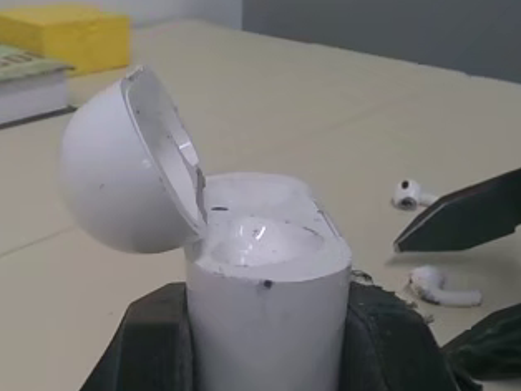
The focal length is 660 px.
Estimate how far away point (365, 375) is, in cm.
7.3
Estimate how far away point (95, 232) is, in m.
0.082
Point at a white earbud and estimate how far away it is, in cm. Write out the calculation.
Location: (428, 279)
Edge pixels: (412, 274), (470, 306)
Size in the image = sqrt((470 - 412)^2 + (306 - 274)^2) = 66 px
Physical size ≈ 2.5 cm
Distance = focal length * physical size / size in the image = 660 * 2.5 / 66 = 25.0 cm
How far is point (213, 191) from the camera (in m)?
0.089
